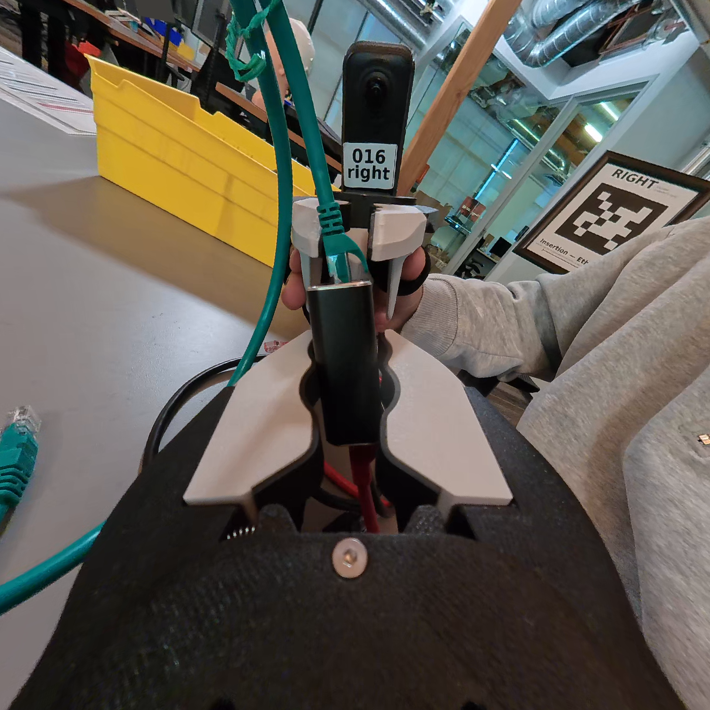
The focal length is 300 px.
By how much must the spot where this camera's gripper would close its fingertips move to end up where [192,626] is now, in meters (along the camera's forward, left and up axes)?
(-0.102, 0.022, -0.048)

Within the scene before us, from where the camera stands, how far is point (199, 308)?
0.824 ft

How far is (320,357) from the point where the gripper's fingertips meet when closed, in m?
0.044

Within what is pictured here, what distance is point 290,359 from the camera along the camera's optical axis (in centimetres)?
10.6

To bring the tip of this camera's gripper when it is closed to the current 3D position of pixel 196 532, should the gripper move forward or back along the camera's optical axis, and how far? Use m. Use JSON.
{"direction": "back", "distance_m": 0.087}

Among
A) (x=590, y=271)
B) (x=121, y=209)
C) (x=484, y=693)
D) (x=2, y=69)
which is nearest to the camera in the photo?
(x=484, y=693)

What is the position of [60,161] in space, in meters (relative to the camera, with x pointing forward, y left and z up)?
(0.312, 0.308, 0.203)

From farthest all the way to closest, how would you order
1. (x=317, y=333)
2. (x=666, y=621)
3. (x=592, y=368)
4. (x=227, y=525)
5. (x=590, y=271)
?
(x=590, y=271)
(x=592, y=368)
(x=666, y=621)
(x=317, y=333)
(x=227, y=525)

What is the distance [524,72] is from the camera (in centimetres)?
326.1

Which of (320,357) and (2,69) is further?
(2,69)

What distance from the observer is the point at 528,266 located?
9.038 ft

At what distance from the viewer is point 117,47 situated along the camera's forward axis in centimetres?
224.6

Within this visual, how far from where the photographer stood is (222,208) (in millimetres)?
341

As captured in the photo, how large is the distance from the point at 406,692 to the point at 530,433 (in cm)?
31.6

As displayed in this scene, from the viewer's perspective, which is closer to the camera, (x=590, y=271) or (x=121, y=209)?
(x=121, y=209)

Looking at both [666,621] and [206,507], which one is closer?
[206,507]

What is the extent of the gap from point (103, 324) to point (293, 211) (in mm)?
150

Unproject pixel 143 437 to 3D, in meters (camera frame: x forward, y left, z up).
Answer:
(0.153, 0.109, -0.042)

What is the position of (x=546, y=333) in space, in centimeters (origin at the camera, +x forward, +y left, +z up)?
(35.9, -23.1, 2.6)

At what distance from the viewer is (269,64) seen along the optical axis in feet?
0.298

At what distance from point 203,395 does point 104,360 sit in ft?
0.185

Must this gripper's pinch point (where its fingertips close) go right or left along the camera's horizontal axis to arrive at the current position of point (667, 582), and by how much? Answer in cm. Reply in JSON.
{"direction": "right", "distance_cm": 20.0}

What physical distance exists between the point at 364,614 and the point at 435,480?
0.097ft

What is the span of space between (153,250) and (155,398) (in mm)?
179

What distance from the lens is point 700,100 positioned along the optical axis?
7.083ft

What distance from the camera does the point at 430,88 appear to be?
499.9cm

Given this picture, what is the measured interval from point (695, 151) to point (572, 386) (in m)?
3.515
